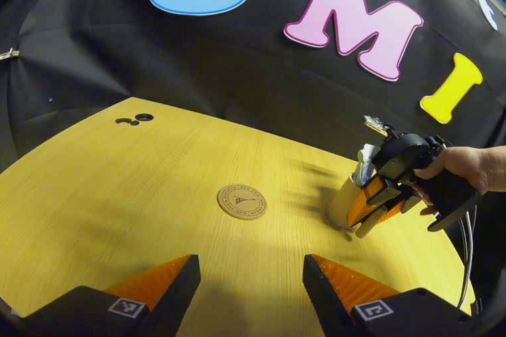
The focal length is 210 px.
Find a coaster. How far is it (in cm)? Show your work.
Position in the image: (241, 201)
Edges: (217, 202), (266, 202)
Span in pixels = 266 - 217 = 49 px
Physical span ≈ 8.8 cm
Depth = focal length × physical span / span in pixels = 210 × 8.8 / 49 = 37.7 cm
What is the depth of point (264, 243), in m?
0.298
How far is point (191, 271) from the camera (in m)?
0.129
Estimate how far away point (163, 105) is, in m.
0.616
